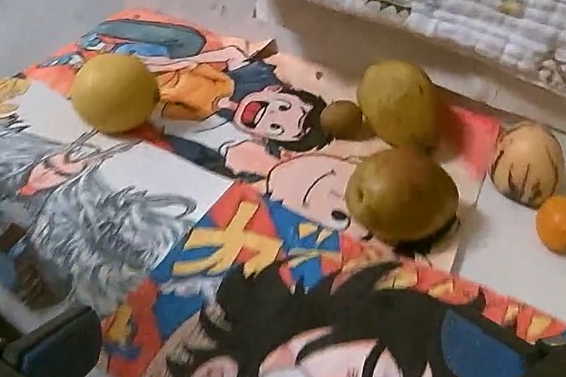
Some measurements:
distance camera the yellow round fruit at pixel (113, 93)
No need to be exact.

34 cm, roughly.

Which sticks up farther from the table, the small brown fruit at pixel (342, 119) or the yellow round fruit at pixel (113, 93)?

It's the yellow round fruit.

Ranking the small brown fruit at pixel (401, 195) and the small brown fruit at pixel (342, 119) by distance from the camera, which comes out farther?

My answer is the small brown fruit at pixel (342, 119).

